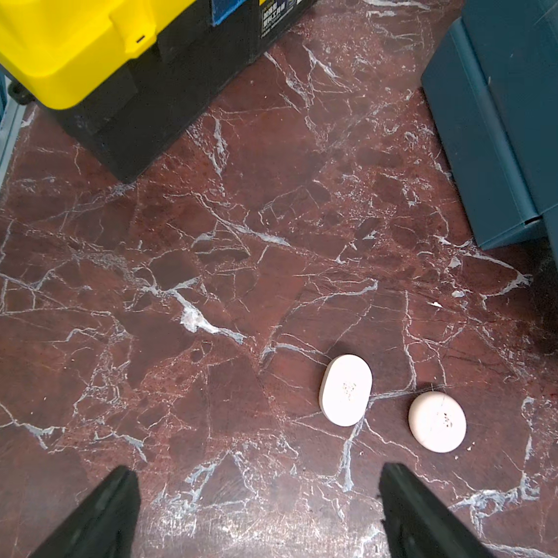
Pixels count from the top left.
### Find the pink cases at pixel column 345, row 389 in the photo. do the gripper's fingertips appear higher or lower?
lower

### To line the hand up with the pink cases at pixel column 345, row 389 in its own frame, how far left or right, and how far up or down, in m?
0.078 m right, 0.117 m down

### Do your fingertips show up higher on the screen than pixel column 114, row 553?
yes

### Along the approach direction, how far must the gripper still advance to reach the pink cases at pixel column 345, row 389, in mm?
161 mm

